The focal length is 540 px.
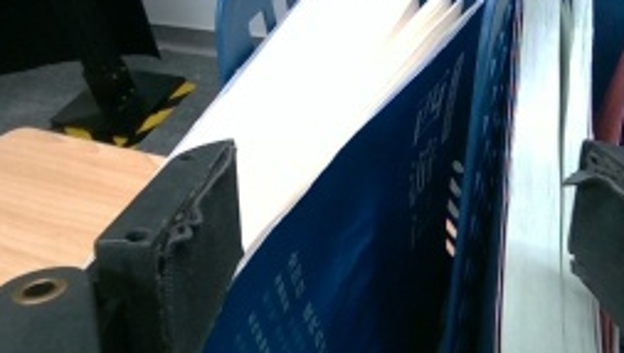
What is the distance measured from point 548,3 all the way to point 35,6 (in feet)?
5.354

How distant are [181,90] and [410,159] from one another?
5.048 ft

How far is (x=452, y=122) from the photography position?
0.226 metres

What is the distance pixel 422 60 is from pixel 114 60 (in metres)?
1.557

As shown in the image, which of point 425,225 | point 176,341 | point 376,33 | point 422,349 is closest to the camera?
point 176,341

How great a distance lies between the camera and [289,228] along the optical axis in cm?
13.4

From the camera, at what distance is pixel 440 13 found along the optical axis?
18.9 cm

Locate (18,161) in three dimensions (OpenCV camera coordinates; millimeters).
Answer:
(-296, -16, 571)

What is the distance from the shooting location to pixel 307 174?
0.138m

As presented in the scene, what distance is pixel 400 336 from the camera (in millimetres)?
256

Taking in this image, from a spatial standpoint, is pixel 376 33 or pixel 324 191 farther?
pixel 376 33

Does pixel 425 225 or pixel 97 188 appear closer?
pixel 425 225

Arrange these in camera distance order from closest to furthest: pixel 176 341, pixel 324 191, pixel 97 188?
1. pixel 176 341
2. pixel 324 191
3. pixel 97 188

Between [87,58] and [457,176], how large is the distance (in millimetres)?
1484

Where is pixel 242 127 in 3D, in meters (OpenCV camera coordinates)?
(-0.019, -0.014, 0.156)

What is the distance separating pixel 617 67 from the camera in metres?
0.197

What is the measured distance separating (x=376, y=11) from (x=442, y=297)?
0.187m

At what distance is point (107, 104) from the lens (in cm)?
162.6

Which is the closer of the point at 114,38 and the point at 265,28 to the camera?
the point at 265,28

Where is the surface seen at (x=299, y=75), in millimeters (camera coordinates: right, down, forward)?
(-4, -33, 172)

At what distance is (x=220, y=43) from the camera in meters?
0.173

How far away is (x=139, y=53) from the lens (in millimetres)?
1580

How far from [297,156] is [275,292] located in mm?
35
